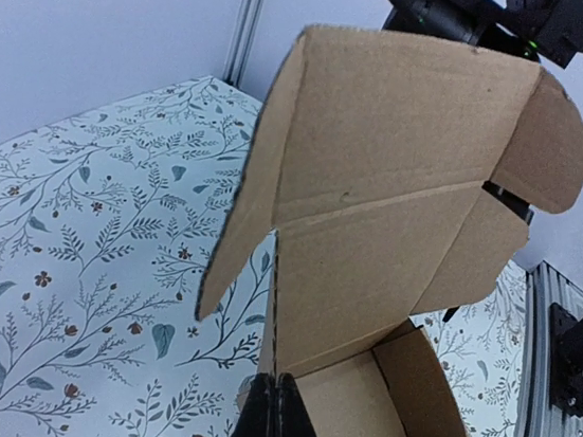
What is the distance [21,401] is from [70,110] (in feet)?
1.334

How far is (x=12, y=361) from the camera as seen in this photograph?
0.687 feet

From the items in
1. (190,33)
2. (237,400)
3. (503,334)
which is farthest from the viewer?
(190,33)

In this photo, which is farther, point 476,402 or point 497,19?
point 476,402

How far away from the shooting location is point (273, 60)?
68.3 cm

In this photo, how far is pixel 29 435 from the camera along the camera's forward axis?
0.178 metres

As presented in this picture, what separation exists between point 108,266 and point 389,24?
31.2cm

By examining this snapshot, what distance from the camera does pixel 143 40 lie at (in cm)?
48.2

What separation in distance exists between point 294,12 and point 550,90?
61.8cm

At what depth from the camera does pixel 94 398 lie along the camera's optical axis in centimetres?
22.1

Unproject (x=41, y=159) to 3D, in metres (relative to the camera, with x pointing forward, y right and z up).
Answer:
(0.369, -0.309, 0.071)

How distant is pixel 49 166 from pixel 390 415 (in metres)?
0.438

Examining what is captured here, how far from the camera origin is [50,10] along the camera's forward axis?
0.319m

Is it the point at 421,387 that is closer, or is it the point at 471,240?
the point at 471,240

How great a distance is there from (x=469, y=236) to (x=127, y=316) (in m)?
0.267

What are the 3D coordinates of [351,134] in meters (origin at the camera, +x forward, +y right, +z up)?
(0.082, 0.014, 0.019)

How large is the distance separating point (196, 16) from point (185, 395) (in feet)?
1.885

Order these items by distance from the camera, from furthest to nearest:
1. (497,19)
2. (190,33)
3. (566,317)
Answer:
(190,33)
(566,317)
(497,19)

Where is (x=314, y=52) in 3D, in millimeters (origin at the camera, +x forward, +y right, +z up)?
(62, 5, 31)

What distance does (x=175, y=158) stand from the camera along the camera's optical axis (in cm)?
45.3

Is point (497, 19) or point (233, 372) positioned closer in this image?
point (497, 19)

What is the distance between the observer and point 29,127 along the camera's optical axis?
0.393m

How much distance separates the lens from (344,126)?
0.079m
